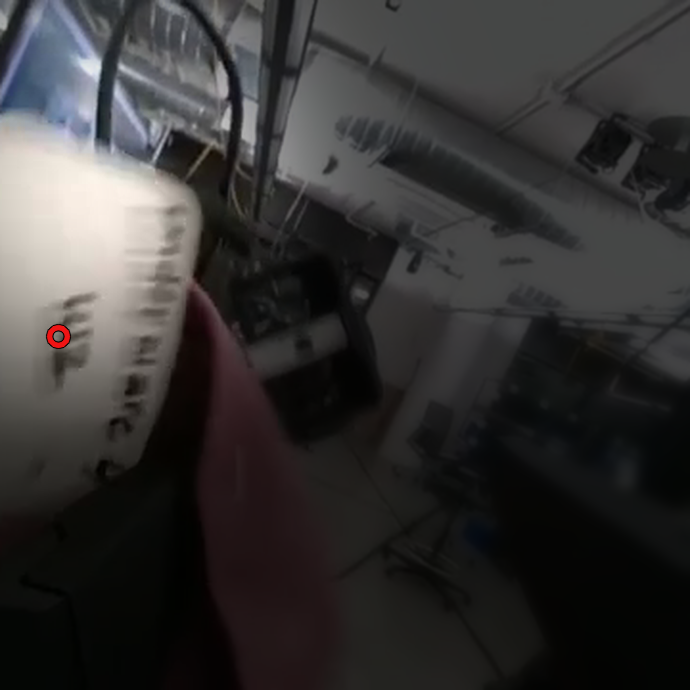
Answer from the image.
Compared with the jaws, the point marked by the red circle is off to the left.
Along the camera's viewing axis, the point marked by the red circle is 8.3 cm out.
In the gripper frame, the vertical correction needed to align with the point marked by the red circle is 2.9 cm up.
